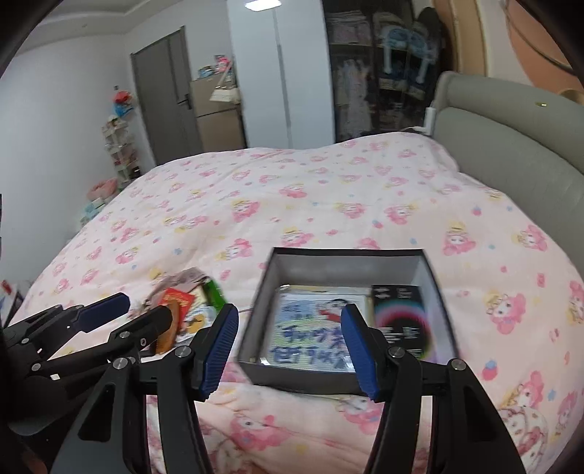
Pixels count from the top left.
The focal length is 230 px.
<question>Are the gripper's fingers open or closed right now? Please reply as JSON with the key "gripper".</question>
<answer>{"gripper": "open"}</answer>
<question>Does the gap between the lens and the surface at column 402, row 104 exceed 300 centimetres?</question>
<answer>No.</answer>
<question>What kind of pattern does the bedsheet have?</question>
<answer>Scattered pink printed motifs on white</answer>
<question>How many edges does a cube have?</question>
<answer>A cube has 12 edges.</answer>
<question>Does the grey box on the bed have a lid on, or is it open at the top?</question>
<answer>The grey box is open at the top.</answer>
<question>Could you check which is nearer to the camera, the grey door near column 164, row 91 or the surface at column 331, row 213?</question>
<answer>The surface at column 331, row 213.</answer>
